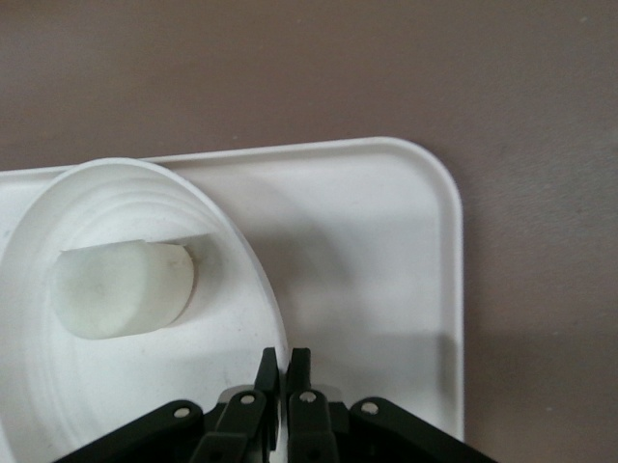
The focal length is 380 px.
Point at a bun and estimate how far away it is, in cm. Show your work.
Position in the image: (120, 286)
Opposite edges: (117, 242), (129, 335)
Apparent size = √((129 − 117)² + (335 − 242)²) = 94 px
True size ≈ 4.1 cm
Depth = focal length × true size ÷ apparent size = 380 × 4.1 ÷ 94 = 16.6 cm
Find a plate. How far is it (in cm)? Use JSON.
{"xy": [232, 242], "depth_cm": 18.3}
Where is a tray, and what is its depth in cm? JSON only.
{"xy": [387, 252], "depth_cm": 16.9}
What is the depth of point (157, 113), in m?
0.205
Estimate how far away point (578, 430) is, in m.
0.152
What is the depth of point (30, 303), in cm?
20.9
